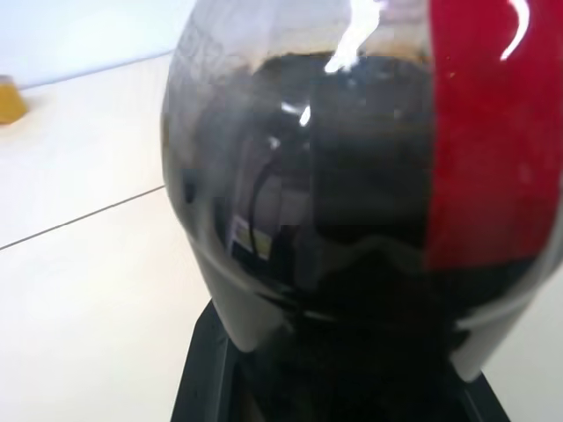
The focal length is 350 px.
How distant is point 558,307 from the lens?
155mm

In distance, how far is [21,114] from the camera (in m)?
0.394

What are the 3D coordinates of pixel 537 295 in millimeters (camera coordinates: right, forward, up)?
(121, 162, -38)

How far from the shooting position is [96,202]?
0.252 metres

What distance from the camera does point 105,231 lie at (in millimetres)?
227

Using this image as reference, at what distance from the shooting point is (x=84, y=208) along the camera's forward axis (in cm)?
24.8

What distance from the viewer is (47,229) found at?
9.23 inches

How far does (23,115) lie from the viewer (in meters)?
0.397

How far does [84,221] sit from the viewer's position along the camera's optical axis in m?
0.237

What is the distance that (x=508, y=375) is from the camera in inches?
5.28

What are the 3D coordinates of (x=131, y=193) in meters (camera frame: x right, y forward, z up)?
(-0.109, 0.256, 0.015)

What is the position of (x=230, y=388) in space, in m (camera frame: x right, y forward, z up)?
(-0.008, 0.059, -0.030)
